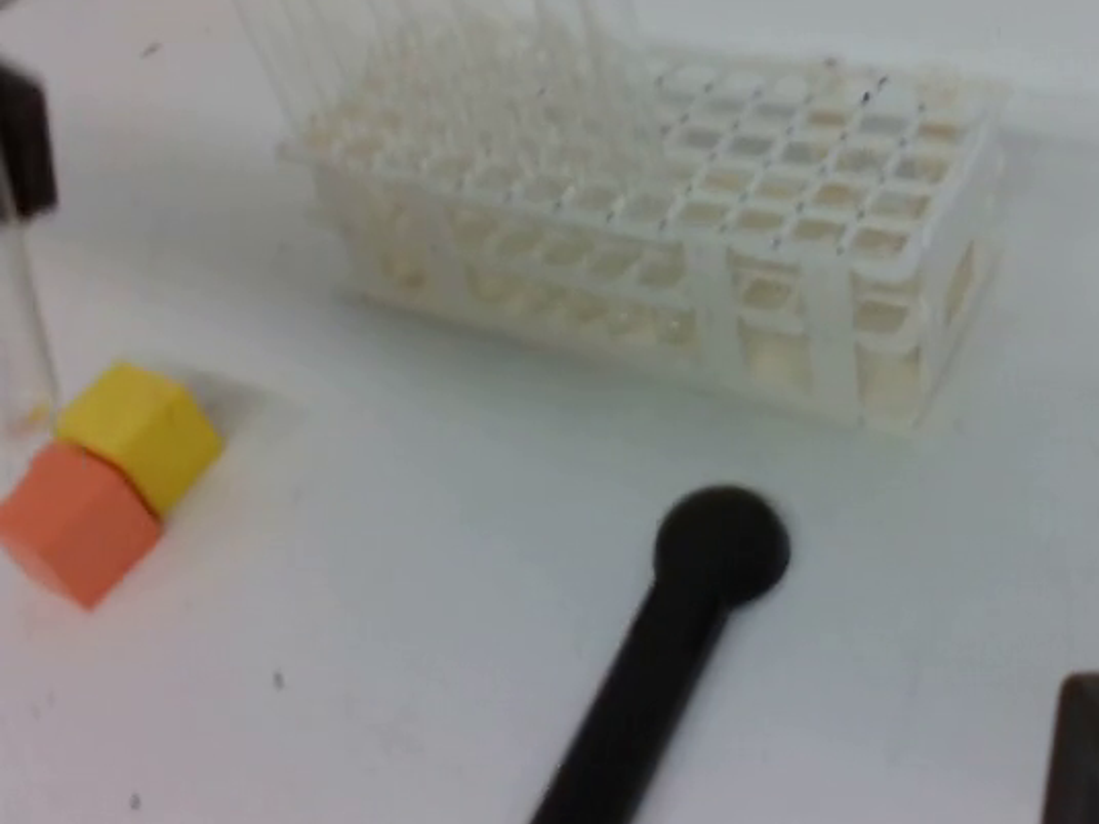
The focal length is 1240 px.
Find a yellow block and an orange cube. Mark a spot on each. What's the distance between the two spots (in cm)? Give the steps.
Yellow block: at (134, 419), depth: about 41.8 cm
Orange cube: at (74, 525), depth: about 39.5 cm
Difference across the image: about 3.5 cm
Depth difference = 41.8 - 39.5 = 2.3 cm
Distance = sqrt(difference across the image^2 + depth difference^2) = sqrt(3.5^2 + 2.3^2) = 4.2 cm
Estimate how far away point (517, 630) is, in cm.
38.1
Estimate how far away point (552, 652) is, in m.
0.373
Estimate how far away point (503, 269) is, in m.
0.435
